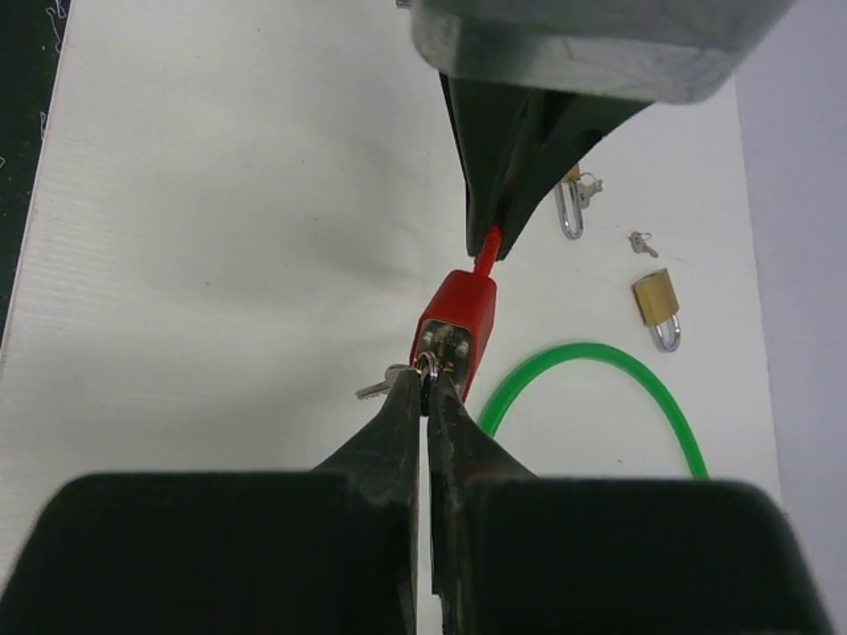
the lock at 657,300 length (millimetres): 75
